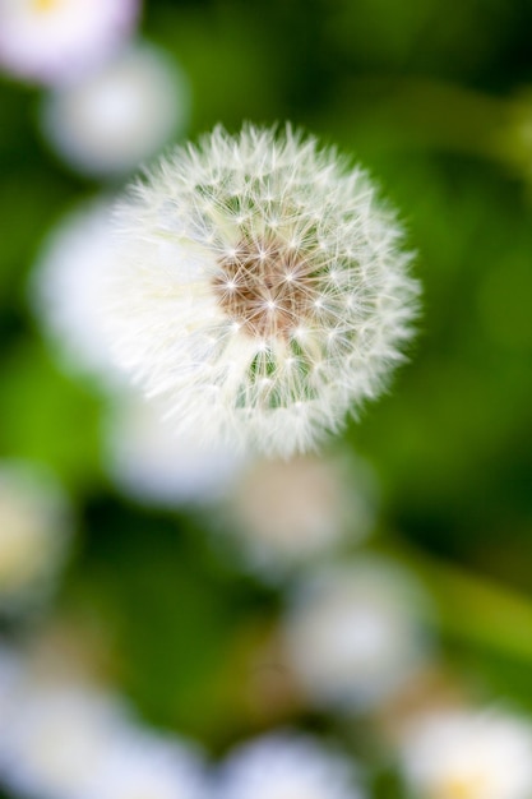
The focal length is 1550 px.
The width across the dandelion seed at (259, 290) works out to 4 centimeters.
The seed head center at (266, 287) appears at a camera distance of 18 centimeters.
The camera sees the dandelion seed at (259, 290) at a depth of 18 centimeters.
